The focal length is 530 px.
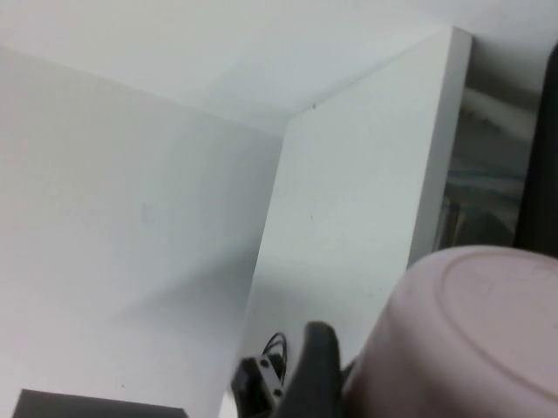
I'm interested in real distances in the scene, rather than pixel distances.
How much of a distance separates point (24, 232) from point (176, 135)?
41.4 cm

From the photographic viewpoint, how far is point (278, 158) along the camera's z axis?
1.41 m

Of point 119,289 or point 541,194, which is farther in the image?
point 119,289

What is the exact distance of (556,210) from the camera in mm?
604

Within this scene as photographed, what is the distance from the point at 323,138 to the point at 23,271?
0.72 metres

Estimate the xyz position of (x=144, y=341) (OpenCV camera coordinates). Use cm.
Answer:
(-30.5, 30.3, 126.4)

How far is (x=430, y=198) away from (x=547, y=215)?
0.465 feet

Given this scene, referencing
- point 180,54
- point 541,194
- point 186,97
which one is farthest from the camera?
point 186,97

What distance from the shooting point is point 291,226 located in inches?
43.24

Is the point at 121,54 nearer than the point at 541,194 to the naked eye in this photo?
No

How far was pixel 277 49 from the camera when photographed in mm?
918

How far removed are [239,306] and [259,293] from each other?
0.664 feet

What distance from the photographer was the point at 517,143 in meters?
0.84

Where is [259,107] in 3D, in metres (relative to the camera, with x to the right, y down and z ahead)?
(-0.030, -0.252, 1.225)

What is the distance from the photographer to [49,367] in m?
1.19

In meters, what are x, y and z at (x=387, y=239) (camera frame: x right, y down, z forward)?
(0.163, 0.035, 0.744)

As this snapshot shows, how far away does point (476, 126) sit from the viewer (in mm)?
828

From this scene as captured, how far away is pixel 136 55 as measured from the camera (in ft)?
3.55

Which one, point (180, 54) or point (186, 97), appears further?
point (186, 97)

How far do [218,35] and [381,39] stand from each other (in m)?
0.28

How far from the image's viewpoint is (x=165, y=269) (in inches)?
50.80

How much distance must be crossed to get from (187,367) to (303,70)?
767 mm

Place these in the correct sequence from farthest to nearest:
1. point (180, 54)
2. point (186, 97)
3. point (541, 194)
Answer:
1. point (186, 97)
2. point (180, 54)
3. point (541, 194)
